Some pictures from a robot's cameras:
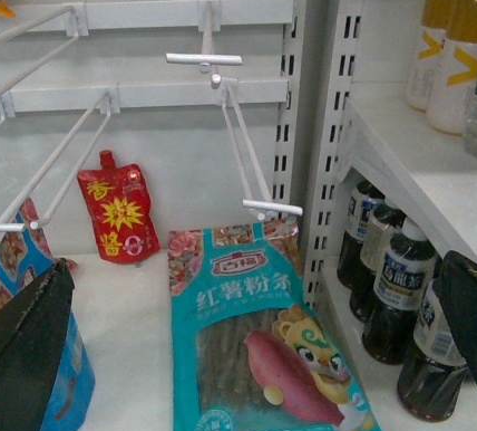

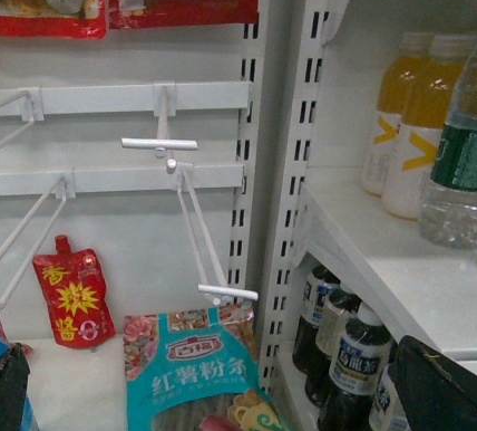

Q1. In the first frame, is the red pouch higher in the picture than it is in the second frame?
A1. Yes

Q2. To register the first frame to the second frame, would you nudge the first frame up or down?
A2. Down

